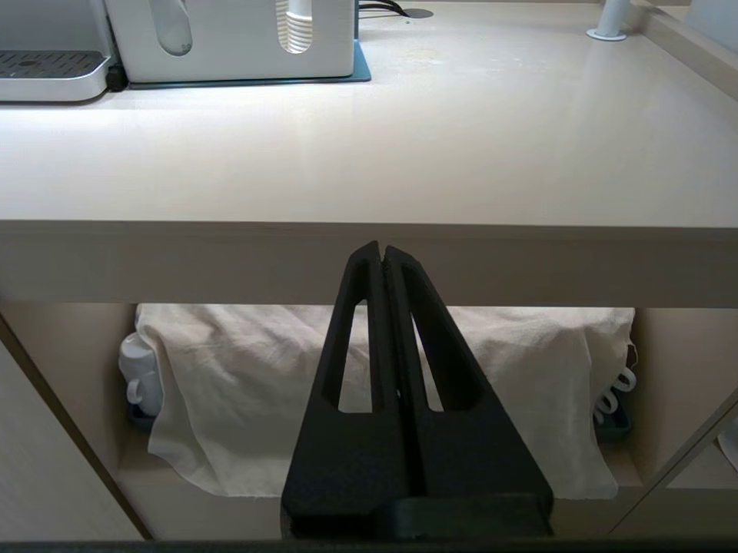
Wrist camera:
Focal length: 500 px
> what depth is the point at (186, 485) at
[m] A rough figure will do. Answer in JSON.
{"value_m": 0.76}
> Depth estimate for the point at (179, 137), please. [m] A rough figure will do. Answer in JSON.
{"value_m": 0.50}
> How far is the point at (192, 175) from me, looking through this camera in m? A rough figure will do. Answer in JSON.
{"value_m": 0.45}
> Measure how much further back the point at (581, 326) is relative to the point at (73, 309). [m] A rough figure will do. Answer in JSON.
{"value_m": 0.10}
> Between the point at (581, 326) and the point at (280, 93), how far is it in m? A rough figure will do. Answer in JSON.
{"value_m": 0.50}
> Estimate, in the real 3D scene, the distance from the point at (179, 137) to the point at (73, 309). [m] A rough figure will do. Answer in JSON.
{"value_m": 0.28}
